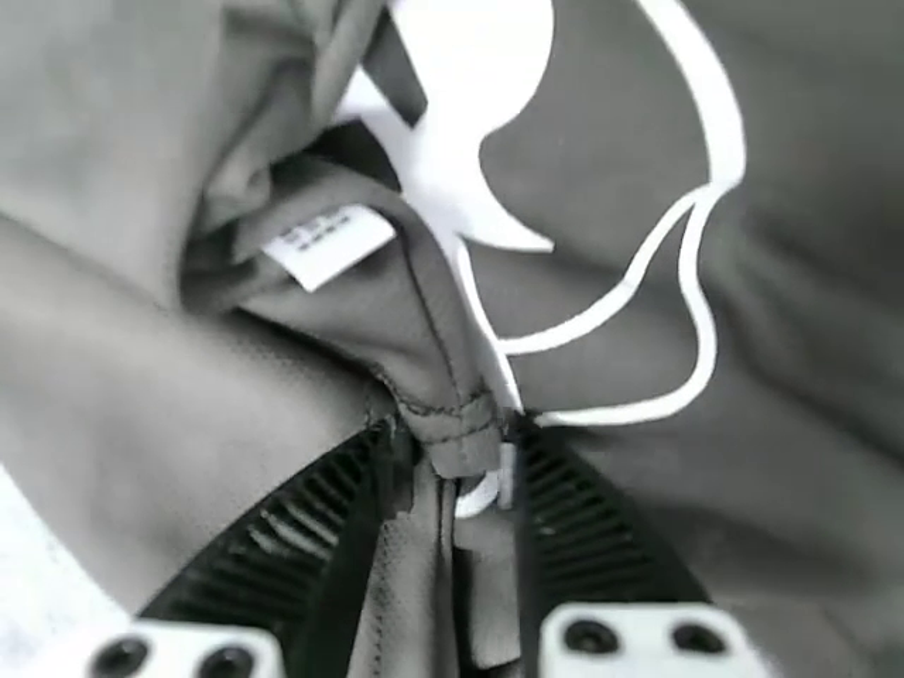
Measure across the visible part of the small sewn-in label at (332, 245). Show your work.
Actual size ~ 1.3 cm
Edges: (314, 217), (347, 268)
Size in pixels = sqrt((347 - 314)**2 + (268 - 217)**2) = 61 px
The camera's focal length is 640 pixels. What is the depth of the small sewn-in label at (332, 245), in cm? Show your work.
Distance from the camera = focal length * actual size / size in pixels = 640 * 1.3 / 61 = 13.6 cm
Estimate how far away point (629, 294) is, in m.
0.12
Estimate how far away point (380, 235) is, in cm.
14.1
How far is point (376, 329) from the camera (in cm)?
15.5
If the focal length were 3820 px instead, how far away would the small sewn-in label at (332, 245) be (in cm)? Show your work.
Distance from the camera = focal length * actual size / size in pixels = 3820 * 1.3 / 61 = 81.4 cm
